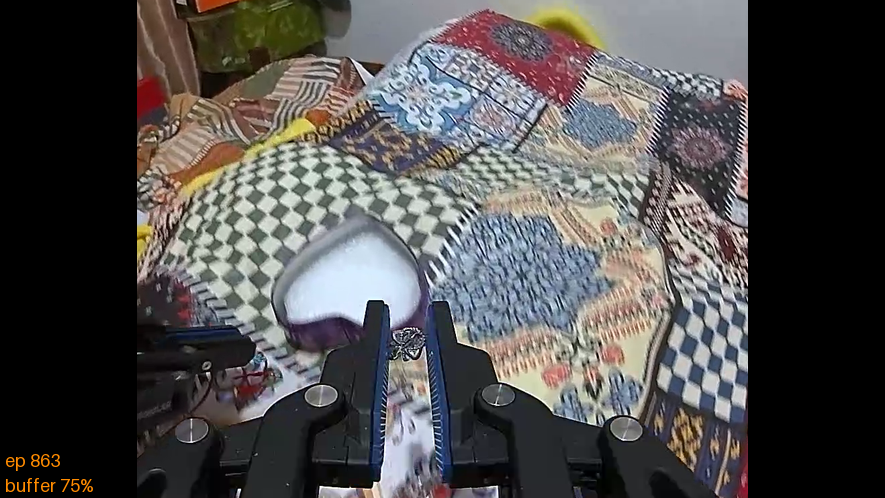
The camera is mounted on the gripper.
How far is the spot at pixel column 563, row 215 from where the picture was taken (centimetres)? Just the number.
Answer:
34.2
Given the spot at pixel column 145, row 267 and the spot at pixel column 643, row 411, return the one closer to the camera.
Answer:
spot at pixel column 643, row 411
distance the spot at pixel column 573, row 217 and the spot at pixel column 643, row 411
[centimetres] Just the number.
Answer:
18.0
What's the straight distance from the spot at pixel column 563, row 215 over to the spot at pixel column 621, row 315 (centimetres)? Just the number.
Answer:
12.6
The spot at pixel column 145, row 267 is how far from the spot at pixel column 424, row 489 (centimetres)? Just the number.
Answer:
35.8
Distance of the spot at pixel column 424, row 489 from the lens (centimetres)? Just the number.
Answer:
17.2
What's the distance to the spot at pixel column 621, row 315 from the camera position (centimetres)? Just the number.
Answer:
23.7
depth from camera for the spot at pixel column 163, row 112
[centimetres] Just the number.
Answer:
94.8
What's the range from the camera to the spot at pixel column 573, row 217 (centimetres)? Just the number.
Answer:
34.3
